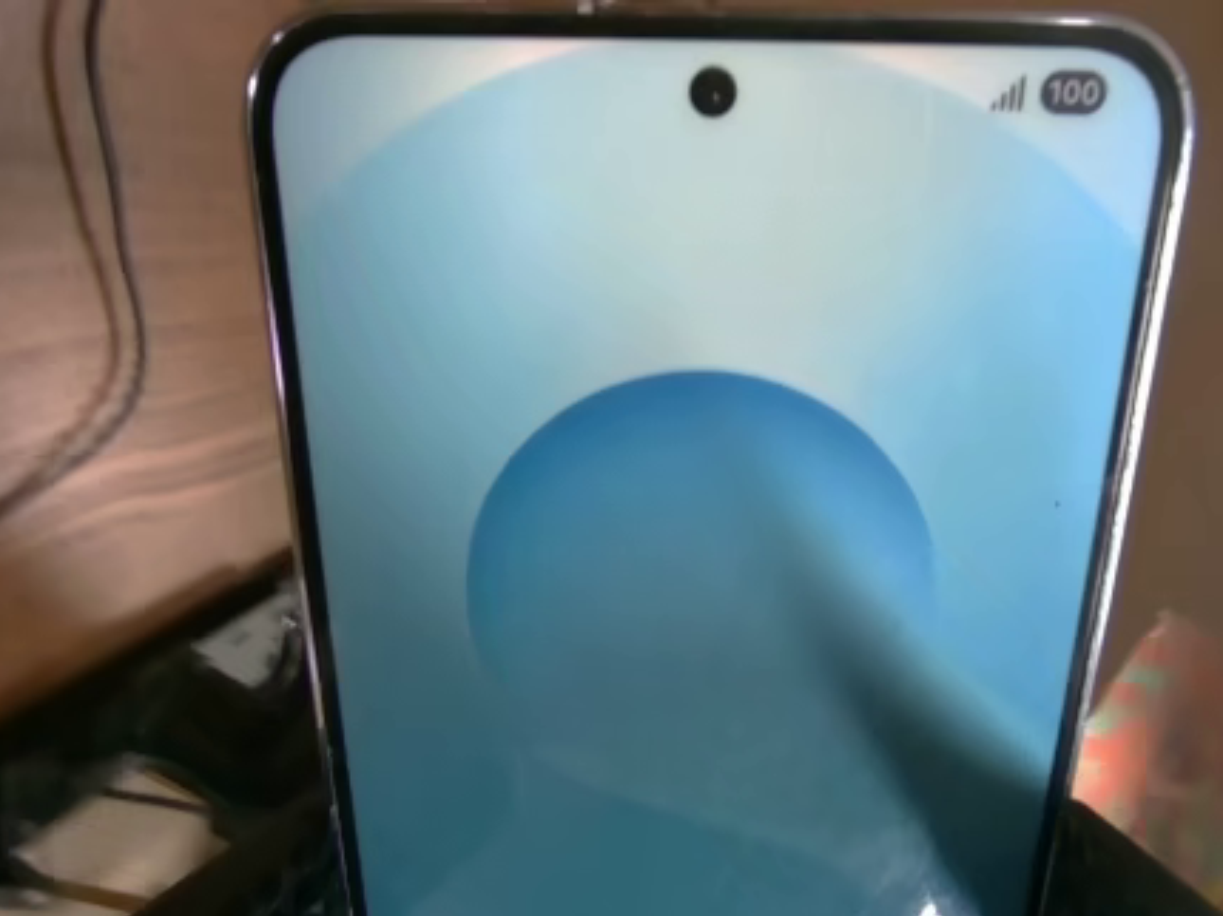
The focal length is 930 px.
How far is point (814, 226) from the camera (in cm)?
7.4
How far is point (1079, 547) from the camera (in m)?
0.081
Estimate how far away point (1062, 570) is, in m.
0.082
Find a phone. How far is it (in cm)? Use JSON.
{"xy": [721, 271], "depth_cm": 7.5}
